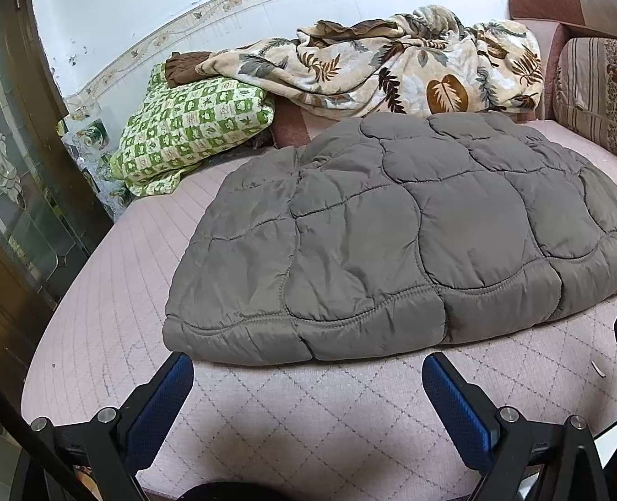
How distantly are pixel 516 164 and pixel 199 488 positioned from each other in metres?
0.394

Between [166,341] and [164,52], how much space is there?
1075 mm

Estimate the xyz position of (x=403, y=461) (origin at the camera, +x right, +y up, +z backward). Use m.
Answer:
(0.066, -0.143, -0.145)

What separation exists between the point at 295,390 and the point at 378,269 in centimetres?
11.7

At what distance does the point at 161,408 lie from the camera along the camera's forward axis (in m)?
0.073

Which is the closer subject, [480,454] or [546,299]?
[480,454]

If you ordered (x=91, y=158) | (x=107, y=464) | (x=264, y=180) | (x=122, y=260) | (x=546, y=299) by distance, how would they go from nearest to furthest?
(x=107, y=464)
(x=546, y=299)
(x=264, y=180)
(x=122, y=260)
(x=91, y=158)

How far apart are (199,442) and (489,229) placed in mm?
284

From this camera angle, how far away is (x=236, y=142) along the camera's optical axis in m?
0.672

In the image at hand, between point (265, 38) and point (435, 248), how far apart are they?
0.870 metres

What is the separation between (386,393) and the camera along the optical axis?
18.5 cm

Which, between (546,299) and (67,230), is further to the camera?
(67,230)

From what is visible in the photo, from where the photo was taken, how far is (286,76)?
0.584m

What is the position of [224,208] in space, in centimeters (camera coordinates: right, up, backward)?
(-9.5, 4.9, -31.0)

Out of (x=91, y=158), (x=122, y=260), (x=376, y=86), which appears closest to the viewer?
(x=122, y=260)

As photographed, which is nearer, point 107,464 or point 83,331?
point 107,464

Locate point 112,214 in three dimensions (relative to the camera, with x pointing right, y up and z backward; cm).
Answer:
(-78.2, 16.2, -92.9)

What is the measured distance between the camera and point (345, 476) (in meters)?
0.149

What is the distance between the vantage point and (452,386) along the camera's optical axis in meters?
0.078

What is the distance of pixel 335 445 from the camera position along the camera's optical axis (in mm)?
167

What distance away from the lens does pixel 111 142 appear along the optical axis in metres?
0.857

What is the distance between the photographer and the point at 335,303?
178 millimetres

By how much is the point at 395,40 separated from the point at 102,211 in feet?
3.926
